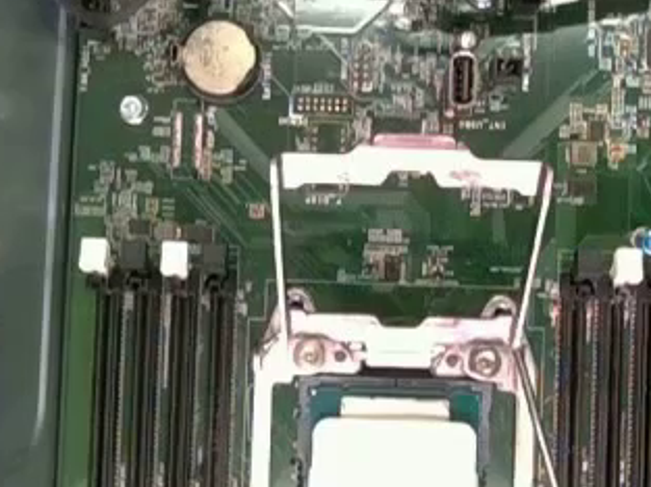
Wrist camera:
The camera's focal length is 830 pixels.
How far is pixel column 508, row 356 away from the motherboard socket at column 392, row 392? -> approximately 3.2 cm
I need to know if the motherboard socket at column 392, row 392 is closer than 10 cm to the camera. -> no
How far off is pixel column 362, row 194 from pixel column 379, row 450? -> approximately 6.8 cm
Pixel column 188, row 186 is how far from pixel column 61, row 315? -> approximately 4.9 cm
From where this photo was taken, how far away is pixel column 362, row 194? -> approximately 22.5 cm
